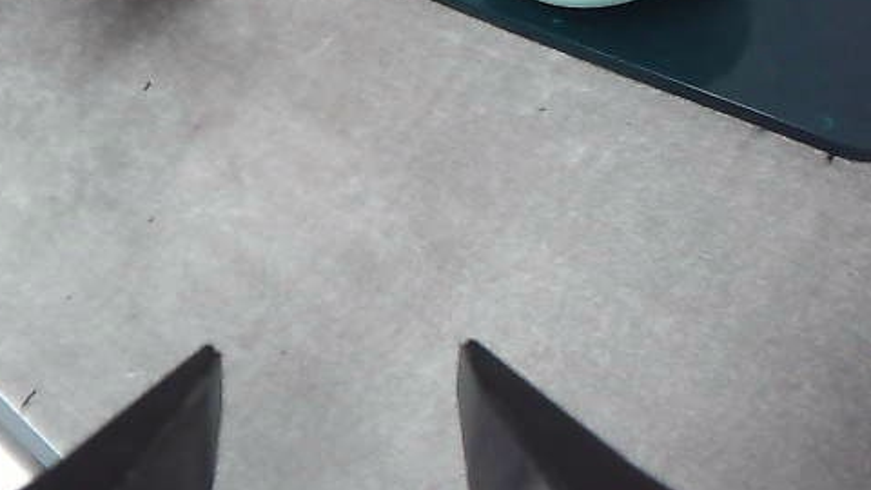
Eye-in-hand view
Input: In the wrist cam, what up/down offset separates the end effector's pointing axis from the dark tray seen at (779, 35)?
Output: up 0.008 m
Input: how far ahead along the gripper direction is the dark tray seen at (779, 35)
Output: 0.206 m
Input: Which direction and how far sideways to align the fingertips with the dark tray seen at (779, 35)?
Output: right 0.168 m
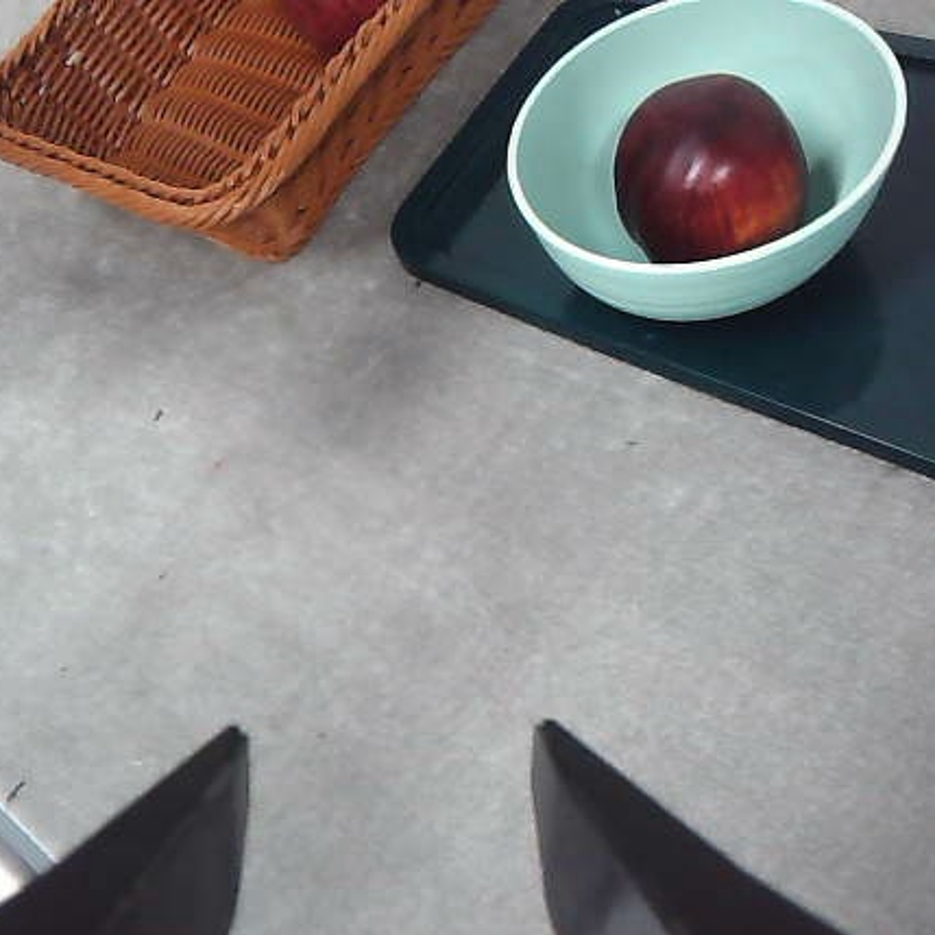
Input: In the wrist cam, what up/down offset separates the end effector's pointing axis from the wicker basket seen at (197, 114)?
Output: up 0.083 m
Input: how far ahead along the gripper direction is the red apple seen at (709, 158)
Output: 0.217 m
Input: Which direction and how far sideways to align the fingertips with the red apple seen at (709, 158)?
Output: right 0.098 m
